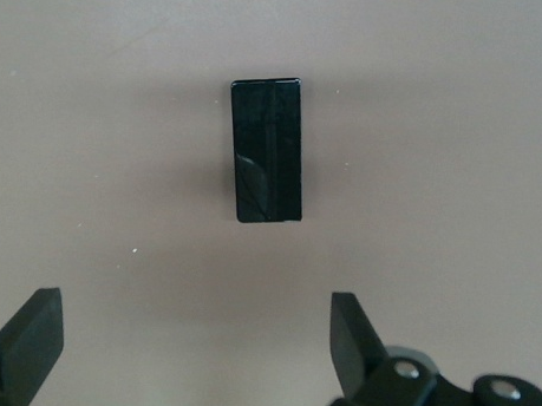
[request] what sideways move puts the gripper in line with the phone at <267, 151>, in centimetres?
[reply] 5.2 centimetres to the right.
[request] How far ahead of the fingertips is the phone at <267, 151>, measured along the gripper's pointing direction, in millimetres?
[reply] 322 millimetres.
